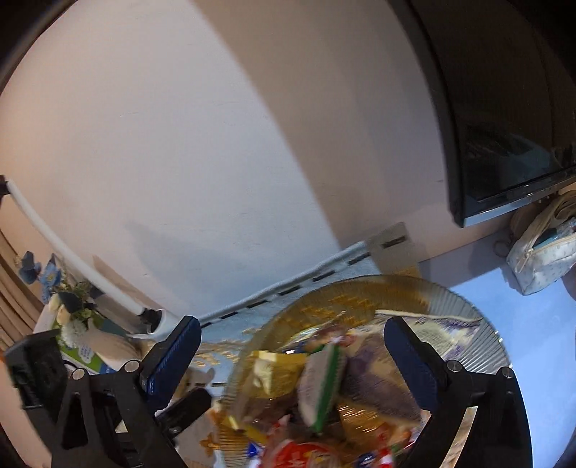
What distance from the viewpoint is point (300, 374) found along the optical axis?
181 mm

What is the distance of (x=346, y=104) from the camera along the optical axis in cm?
15.3

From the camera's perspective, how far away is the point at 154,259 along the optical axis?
0.30 m

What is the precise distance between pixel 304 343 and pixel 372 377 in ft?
0.32

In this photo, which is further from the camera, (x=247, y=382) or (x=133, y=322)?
(x=133, y=322)

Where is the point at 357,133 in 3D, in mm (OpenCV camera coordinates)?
(60, -108, 171)

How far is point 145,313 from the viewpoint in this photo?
0.26 metres

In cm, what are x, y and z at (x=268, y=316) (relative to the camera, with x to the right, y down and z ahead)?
(-2.5, 7.4, 25.9)

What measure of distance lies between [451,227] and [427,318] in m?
0.16

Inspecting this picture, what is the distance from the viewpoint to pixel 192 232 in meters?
0.26

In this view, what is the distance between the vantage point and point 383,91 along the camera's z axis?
0.456 feet

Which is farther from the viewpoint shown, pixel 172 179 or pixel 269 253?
pixel 269 253

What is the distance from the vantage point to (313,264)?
283 mm

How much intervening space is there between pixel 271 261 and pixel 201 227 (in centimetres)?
9.9

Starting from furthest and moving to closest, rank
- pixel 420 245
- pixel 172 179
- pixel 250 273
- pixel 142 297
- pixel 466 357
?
1. pixel 142 297
2. pixel 250 273
3. pixel 420 245
4. pixel 172 179
5. pixel 466 357

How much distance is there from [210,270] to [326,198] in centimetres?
19.0

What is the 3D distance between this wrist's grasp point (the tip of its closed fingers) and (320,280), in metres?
0.11

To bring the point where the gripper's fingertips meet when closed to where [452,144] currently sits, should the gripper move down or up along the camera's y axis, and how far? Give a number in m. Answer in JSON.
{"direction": "up", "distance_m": 0.091}

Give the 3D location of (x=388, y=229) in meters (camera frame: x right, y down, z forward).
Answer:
(0.100, -0.025, 0.207)

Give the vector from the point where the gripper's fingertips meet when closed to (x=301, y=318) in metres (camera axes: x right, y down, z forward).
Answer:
(0.013, 0.037, 0.121)

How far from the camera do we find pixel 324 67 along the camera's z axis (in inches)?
5.16

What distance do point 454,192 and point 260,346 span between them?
227 millimetres

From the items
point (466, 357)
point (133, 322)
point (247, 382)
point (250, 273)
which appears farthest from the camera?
point (133, 322)

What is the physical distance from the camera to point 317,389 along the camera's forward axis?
0.473 ft

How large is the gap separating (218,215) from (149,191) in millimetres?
94

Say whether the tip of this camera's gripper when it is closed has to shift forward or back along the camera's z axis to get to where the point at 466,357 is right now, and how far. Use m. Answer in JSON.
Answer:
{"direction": "back", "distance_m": 0.021}

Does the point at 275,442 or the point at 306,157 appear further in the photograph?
the point at 306,157
